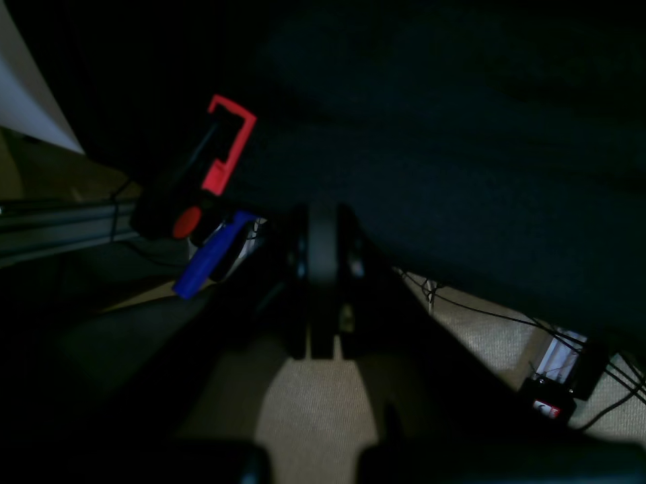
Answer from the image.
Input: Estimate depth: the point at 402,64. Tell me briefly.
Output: Estimated at 18.7cm.
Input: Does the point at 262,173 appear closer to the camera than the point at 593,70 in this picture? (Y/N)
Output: N
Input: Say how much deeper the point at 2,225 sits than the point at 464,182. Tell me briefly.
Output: My estimate is 27.1cm.
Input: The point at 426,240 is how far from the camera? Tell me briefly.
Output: Its depth is about 19.9cm.
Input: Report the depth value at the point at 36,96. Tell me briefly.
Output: That's 28.3cm.
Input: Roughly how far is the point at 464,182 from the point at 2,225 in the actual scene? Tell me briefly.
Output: I'd say 55.3cm.
